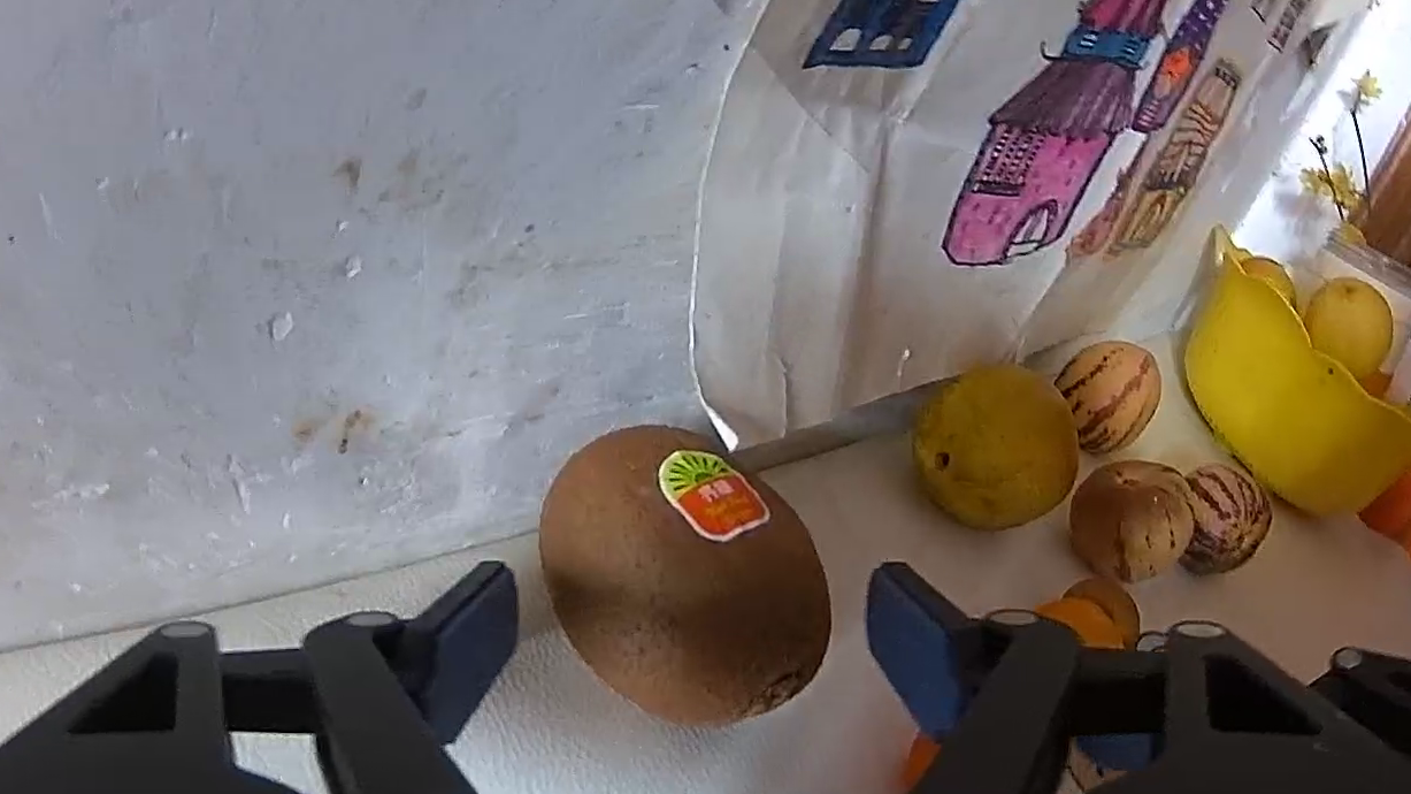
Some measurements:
distance camera to the yellow fruit at (995, 444):
0.24 m
the brown kiwi at (707, 631) width, estimated:
0.06 m
the orange-and-green sticker distance from viewpoint:
0.15 m
3D distance between the brown kiwi at (707, 631) and the yellow fruit at (995, 444):
0.14 m
the orange-and-green sticker long side:
0.02 m
